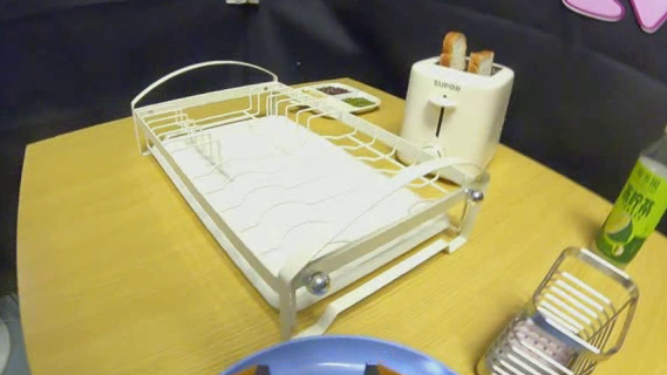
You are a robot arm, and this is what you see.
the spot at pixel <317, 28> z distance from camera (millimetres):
903
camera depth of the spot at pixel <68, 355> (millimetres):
215
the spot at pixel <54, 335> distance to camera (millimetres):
227
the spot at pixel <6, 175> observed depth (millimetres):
715
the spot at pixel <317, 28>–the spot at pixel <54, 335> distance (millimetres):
921
